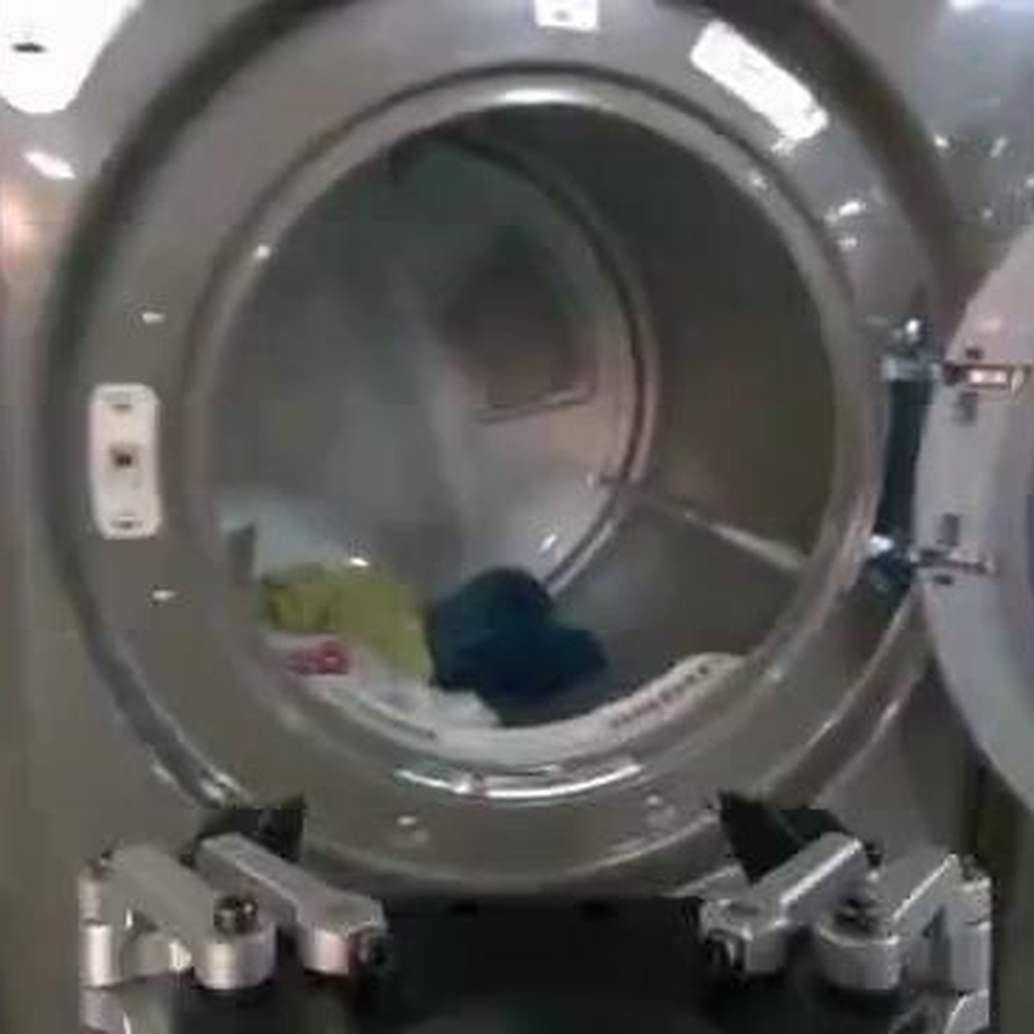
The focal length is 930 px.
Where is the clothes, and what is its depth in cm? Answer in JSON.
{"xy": [406, 633], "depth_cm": 18.0}
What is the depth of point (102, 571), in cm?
8.7
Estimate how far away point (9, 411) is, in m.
0.082
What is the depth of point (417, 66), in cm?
8.4
